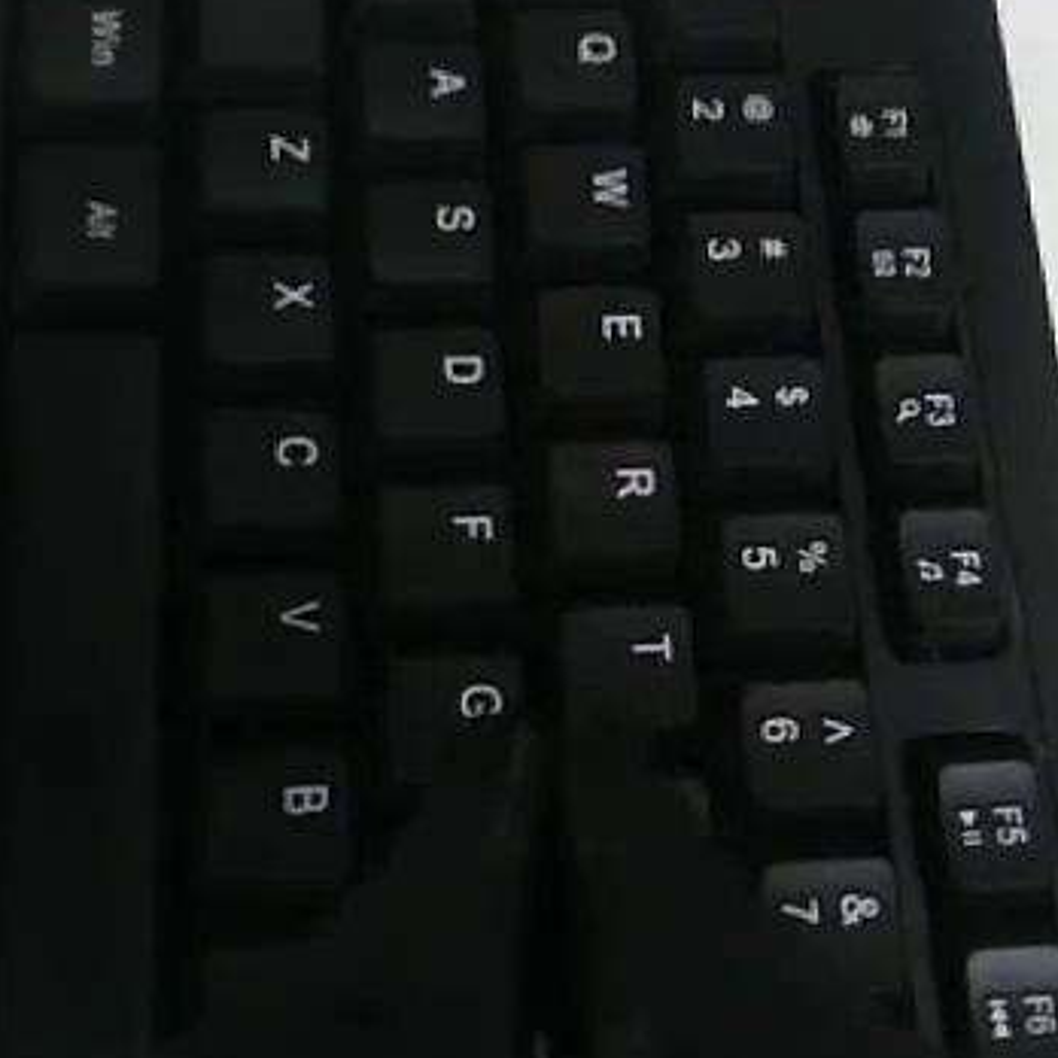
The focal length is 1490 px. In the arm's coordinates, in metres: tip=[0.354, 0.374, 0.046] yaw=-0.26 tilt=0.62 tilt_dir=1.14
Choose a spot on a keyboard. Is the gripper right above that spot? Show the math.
Keyboard: at (445, 278)
Going straight down, the gripper lands at: (494, 895)
Error right in the image ≈ -0.007 m
Error up in the image ≈ 0.069 m
Image right, in the arm's axes = (cos(yaw), sin(yaw)) = (cos(-0.26), sin(-0.26)) = (0.966, -0.257)
Image up, in the arm's axes = (-sin(yaw), cos(yaw)) = (0.257, 0.966)
Move = error right × image right + error up × image up = -0.007 × (0.966, -0.257) + 0.069 × (0.257, 0.966) = (0.011, 0.068) m
Target = tip + move = (0.354, 0.374) + (0.011, 0.068) = (0.365, 0.442) m
Length of the move = √(0.011² + 0.068²) = 0.069 m
Lined up (within 0.02 m)? 0.069 ≥ 0.02, so no
